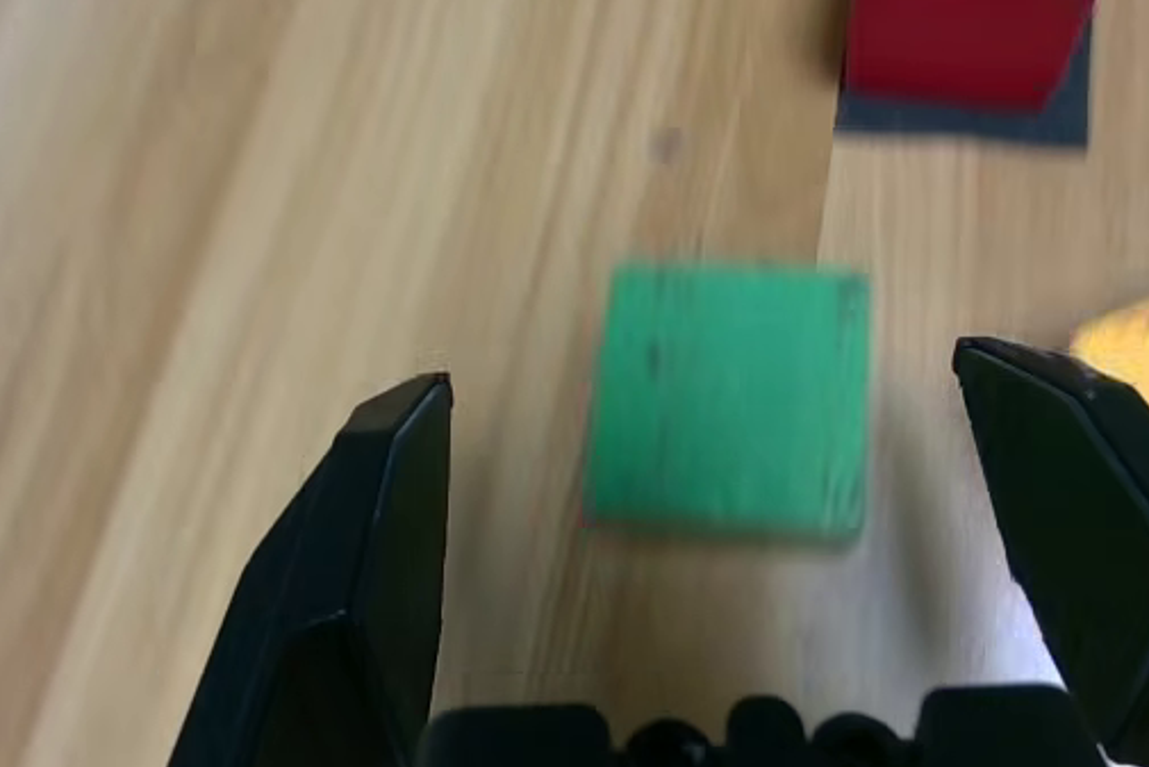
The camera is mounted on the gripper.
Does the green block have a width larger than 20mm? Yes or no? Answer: yes
